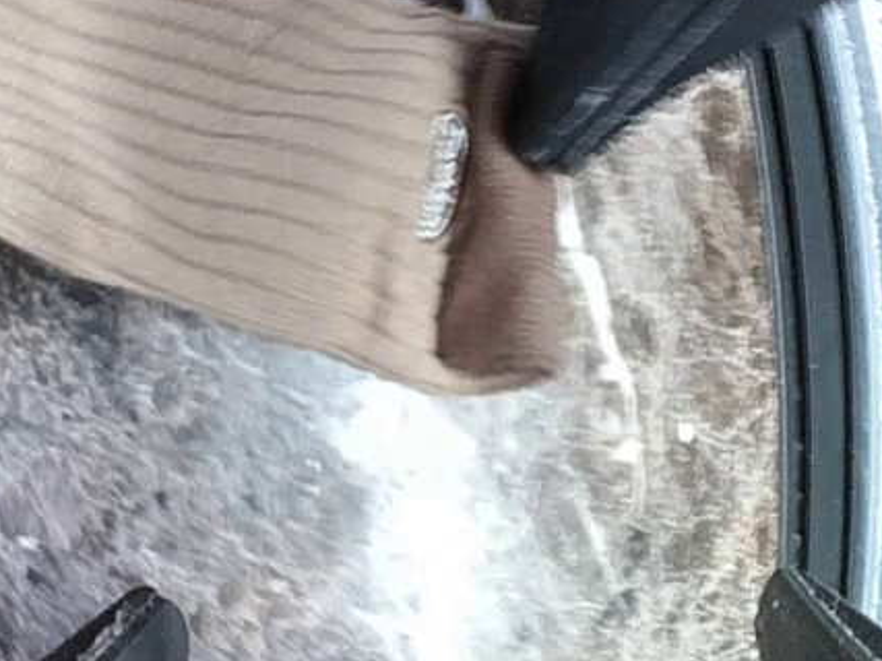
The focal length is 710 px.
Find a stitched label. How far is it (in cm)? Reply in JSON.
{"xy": [449, 137], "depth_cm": 14.3}
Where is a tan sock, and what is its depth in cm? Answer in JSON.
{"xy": [211, 127], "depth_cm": 12.3}
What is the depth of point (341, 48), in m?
0.135
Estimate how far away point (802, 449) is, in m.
0.205
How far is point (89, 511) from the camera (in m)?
0.110
